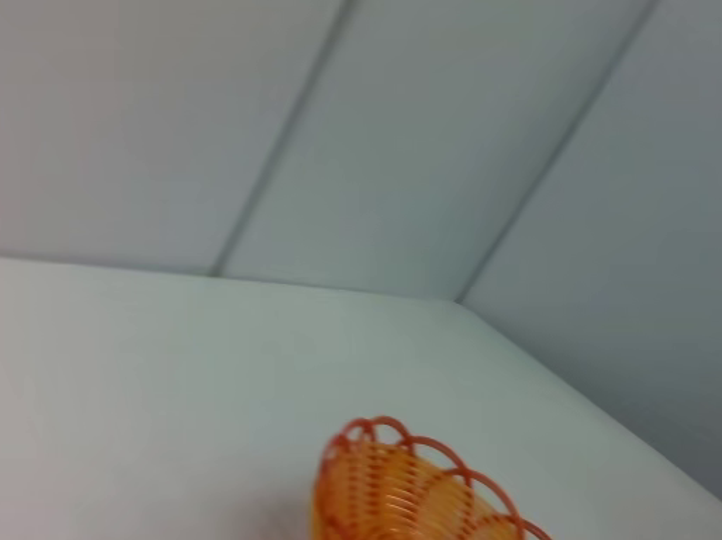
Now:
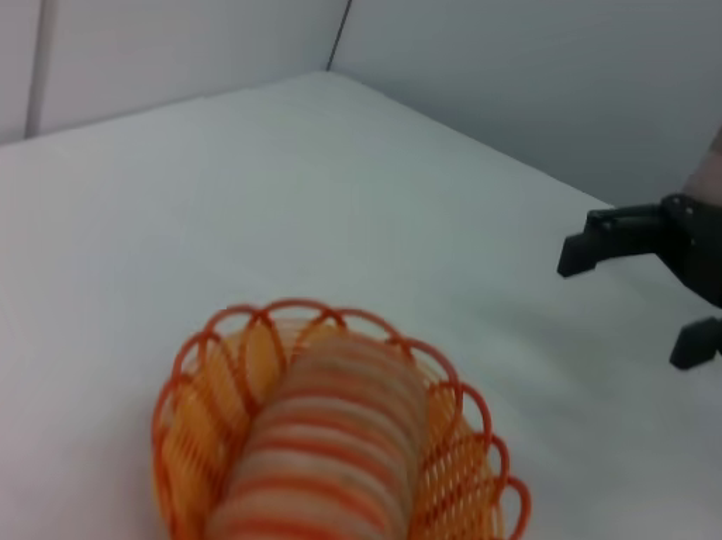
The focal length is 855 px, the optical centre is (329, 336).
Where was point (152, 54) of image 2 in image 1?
[328, 241]
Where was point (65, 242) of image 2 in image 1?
[229, 357]
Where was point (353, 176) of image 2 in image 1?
[472, 387]
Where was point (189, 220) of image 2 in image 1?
[330, 374]
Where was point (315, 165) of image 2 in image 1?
[440, 368]
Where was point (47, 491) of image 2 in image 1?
[188, 533]
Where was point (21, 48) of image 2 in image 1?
[237, 203]
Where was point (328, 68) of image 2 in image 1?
[459, 301]
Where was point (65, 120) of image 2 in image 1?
[244, 272]
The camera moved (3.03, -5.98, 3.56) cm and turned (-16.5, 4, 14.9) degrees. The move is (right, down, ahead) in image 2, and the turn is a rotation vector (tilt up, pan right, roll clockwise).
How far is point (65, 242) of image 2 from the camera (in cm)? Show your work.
Match in image 1: (229, 357)
Lens distortion: small
Corrected for the turn = (229, 357) rotated by (16.5, -4, -14.9) degrees = (140, 142)
Parallax in y = 142 - 242 = -100 px
Pixels from centre = 142 - 336 = -194 px
Depth = (focal length × move down - pixels from centre × move ahead) / parallax = (855 × (-5.98) - (-194) × 3.56) / (-100) = (-5112.9 - (-690.64)) / (-100) = -4422.26 / (-100) = 44.2 cm
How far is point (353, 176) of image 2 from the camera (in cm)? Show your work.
Match in image 1: (472, 387)
Lens distortion: small
Corrected for the turn = (472, 387) rotated by (16.5, -4, -14.9) degrees = (391, 109)
Parallax in y = 109 - 176 = -67 px
Pixels from centre = 109 - 336 = -227 px
Depth = (focal length × move down - pixels from centre × move ahead) / parallax = (855 × (-5.98) - (-227) × 3.56) / (-67) = (-5112.9 - (-808.12)) / (-67) = -4304.78 / (-67) = 64.3 cm
